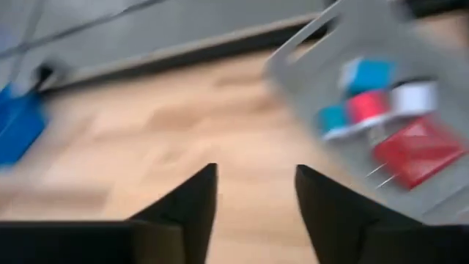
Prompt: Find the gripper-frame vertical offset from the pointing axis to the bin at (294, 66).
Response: up by 3.3 cm

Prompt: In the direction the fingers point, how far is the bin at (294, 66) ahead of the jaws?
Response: approximately 18.1 cm

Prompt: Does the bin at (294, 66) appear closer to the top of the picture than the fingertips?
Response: yes

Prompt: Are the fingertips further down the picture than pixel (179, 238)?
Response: no

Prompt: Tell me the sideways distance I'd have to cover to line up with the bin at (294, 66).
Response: right by 5.6 cm

